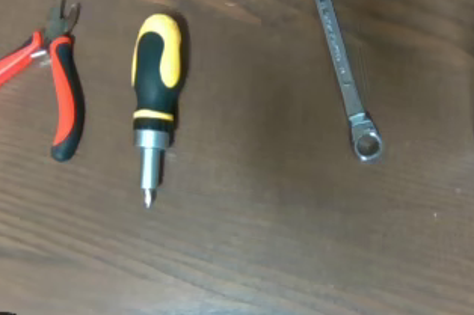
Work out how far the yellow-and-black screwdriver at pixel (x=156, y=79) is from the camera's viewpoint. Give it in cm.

30

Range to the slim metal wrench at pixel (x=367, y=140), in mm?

316

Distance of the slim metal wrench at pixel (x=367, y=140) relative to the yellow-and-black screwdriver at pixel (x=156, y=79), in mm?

138

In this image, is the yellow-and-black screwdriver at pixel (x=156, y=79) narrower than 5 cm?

Yes.

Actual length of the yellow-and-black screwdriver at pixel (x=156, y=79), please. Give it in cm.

11

